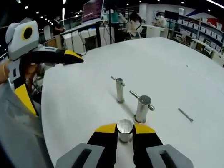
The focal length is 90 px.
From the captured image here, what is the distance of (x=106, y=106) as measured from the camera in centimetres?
19.6

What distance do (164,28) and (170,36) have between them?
2.351 ft

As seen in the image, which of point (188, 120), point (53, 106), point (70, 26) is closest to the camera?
point (188, 120)

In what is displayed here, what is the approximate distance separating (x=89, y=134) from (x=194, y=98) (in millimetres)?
287

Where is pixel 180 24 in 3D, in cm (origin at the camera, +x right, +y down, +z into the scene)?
(359.2, -335.2, 290.2)

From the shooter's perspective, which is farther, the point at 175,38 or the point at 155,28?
the point at 175,38

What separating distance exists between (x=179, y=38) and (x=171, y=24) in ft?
3.066

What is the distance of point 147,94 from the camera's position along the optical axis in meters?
0.212

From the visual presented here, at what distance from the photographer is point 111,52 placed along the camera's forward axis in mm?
442

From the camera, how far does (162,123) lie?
145 millimetres

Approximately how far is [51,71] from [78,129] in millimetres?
362

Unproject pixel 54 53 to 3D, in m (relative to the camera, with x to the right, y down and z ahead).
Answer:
(-0.127, -0.066, 0.156)

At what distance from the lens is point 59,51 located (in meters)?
0.162

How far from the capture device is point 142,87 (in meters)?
0.233

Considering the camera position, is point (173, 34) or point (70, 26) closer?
point (173, 34)

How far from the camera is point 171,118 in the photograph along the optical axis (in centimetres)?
14.8

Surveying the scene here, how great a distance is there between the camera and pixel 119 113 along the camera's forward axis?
7.11 inches
